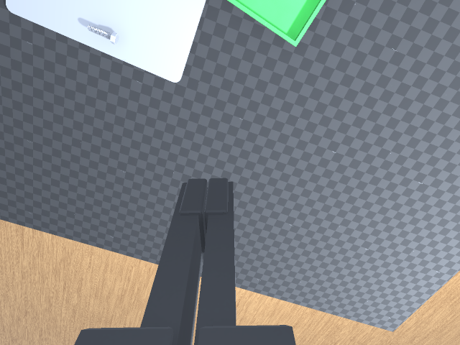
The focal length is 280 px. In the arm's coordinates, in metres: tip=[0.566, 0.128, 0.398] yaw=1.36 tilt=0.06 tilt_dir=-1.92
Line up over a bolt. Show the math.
Bolt: at (104, 34)
Where the gripper would land: (236, 75)
Offset right in the picture ≈ -0.166 m
Offset up in the picture ≈ 0.056 m
Picture right, in the arm's axes = (cos(yaw), sin(yaw)) = (cos(1.36), sin(1.36)) = (0.209, 0.978)
Picture up, in the arm's axes = (-sin(yaw), cos(yaw)) = (-0.978, 0.209)
Move = offset right · picture right + offset up · picture up = -0.166 · (0.209, 0.978) + 0.056 · (-0.978, 0.209) = (-0.089, -0.151) m
New position = tip + move = (0.566, 0.128) + (-0.089, -0.151) = (0.477, -0.023) m
Length of the move = √((-0.089)² + (-0.151)²) = 0.175 m
Lined up before moving (within 0.02 m)? 0.175 ≥ 0.02, so no
